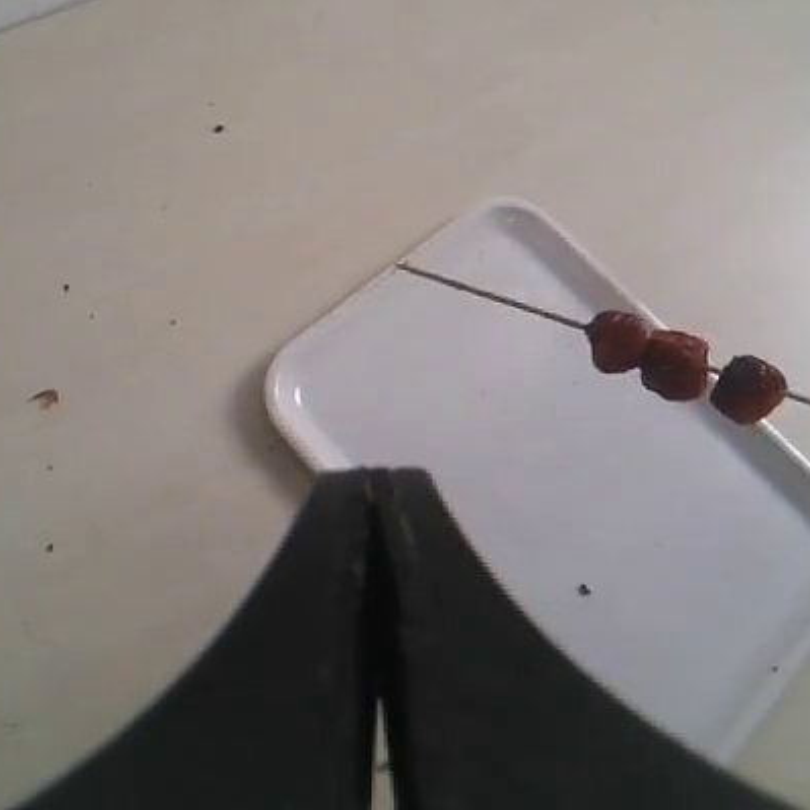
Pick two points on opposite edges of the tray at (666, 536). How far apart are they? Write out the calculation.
True span ≈ 26.6 cm
Opposite edges: (345, 301), (809, 648)
Span in pixels = sqrt((809 - 345)^2 + (648 - 301)^2) = 579 px
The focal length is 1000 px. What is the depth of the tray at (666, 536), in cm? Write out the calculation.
Depth = focal length * true span / span in pixels = 1000 * 26.6 / 579 = 45.9 cm
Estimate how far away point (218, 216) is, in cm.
51.3
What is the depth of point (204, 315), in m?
0.484
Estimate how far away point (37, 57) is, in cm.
53.9
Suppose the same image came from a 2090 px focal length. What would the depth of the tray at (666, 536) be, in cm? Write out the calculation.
Depth = focal length * true span / span in pixels = 2090 * 26.6 / 579 = 96.0 cm
